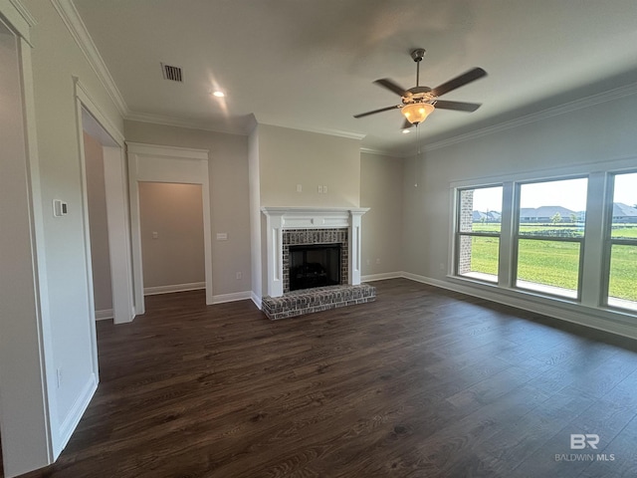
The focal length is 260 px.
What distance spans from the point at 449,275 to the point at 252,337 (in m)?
4.12

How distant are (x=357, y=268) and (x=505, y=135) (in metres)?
3.31

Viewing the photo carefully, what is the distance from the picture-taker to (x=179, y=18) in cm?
201

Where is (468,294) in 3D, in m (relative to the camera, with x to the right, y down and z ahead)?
(2.87, 1.06, 4.96)

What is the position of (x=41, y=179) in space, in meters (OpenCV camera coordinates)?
(-1.64, -0.35, 1.53)

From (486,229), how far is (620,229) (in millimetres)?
1699

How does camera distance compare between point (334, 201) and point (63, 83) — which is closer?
point (63, 83)

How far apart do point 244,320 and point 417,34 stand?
3771 mm

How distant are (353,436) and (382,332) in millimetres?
1700

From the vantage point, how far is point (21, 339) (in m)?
1.41

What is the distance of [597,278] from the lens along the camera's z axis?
3.38 meters

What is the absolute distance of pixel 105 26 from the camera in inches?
82.0

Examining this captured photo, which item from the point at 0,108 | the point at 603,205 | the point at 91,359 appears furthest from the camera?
the point at 603,205

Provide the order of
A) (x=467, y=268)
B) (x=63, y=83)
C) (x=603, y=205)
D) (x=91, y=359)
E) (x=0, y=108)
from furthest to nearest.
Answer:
(x=467, y=268) > (x=603, y=205) > (x=91, y=359) > (x=63, y=83) > (x=0, y=108)

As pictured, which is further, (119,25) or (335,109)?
(335,109)

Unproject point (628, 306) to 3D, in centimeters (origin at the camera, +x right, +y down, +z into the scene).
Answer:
(383, 83, 320)

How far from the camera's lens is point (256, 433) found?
1.75 m

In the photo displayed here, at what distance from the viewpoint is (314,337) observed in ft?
10.4

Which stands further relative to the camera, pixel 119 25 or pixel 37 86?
pixel 119 25

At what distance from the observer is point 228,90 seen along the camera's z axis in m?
3.11

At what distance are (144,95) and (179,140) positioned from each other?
0.90 metres

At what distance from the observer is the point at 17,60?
1.35m

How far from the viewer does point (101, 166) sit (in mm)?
3592
